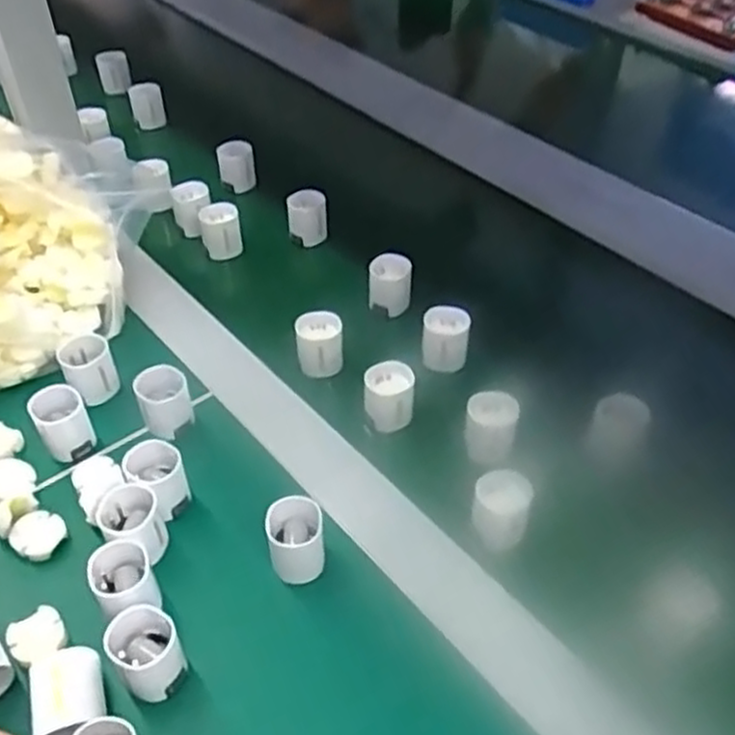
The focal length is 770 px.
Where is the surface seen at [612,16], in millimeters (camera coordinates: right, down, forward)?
(320, -459, 1002)

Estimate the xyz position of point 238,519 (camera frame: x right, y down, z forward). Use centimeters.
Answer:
(-7.4, 8.7, 43.9)

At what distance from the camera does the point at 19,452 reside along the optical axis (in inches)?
17.76

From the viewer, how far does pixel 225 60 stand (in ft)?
3.181

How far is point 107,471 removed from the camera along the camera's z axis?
435 millimetres

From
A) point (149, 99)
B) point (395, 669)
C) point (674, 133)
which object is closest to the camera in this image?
point (395, 669)

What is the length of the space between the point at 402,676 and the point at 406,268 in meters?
0.287

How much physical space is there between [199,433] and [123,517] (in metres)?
0.080

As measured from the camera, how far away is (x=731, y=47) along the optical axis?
36.62 inches

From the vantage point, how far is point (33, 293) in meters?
0.517

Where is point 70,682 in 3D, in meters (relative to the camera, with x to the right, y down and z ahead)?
(-0.132, 0.140, 0.341)

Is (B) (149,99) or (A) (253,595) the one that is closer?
(A) (253,595)

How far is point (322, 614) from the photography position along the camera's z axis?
15.50 inches

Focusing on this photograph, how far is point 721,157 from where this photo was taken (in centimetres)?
188.6

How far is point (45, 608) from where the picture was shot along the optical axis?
38.1 cm

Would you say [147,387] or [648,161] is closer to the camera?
[147,387]

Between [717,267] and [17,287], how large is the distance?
0.529 metres

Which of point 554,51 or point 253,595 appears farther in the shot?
point 554,51

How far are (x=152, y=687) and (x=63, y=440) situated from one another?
161 millimetres

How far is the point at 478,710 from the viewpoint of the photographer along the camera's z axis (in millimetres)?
351

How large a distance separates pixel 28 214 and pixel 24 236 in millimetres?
16

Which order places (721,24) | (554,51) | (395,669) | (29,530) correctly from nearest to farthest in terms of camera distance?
(395,669)
(29,530)
(721,24)
(554,51)

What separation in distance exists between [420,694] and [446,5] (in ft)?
3.936
